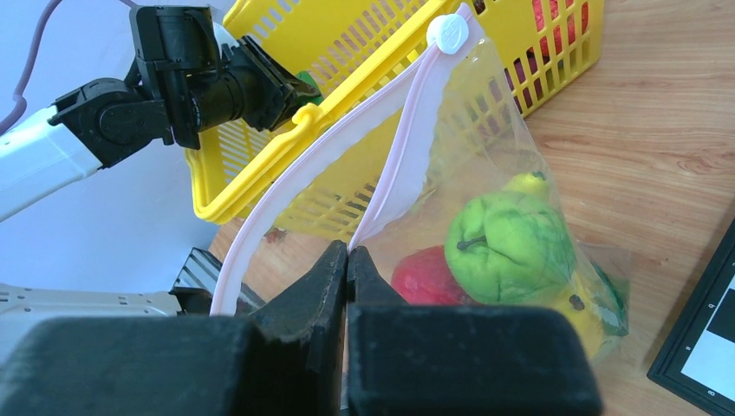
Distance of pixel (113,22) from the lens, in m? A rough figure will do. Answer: 0.60 metres
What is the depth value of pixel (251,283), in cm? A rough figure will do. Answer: 65 centimetres
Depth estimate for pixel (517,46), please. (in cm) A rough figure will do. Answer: 34 centimetres
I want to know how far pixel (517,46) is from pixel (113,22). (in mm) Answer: 629 millimetres
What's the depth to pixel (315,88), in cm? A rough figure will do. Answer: 52 centimetres
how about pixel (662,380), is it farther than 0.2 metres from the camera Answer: Yes
